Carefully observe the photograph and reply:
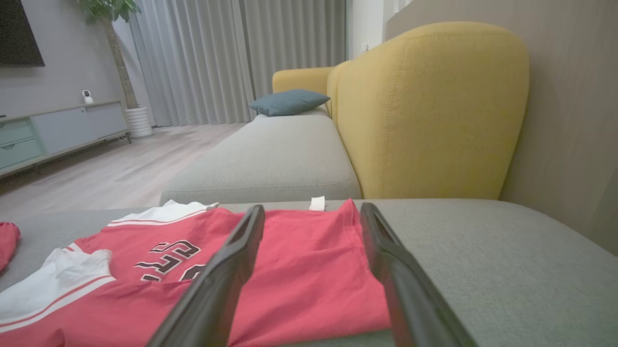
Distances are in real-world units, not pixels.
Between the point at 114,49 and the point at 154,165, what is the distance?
2.038 m

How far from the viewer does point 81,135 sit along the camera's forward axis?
7.147 feet

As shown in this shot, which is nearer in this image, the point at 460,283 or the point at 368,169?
the point at 460,283

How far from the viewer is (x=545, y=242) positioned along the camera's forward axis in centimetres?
31.3

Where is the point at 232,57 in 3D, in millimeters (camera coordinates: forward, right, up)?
(3394, -1103, 1959)

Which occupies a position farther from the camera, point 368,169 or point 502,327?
point 368,169

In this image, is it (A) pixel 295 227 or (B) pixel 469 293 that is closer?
(B) pixel 469 293

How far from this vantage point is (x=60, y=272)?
0.257 m

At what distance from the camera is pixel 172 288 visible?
0.789 feet

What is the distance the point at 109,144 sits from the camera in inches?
111.90

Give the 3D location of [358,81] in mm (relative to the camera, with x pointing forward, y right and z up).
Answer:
(733, 153, 346)

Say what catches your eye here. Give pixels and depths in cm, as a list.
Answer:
- yellow backrest (429, 111): 47.1 cm

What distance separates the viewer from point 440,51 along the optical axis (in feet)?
1.431

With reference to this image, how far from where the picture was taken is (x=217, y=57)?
3.399 meters

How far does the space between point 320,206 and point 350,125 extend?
575 millimetres

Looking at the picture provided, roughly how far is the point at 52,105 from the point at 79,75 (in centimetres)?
50.3

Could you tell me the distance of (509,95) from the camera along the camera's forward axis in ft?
1.479

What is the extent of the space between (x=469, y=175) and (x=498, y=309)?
385 millimetres
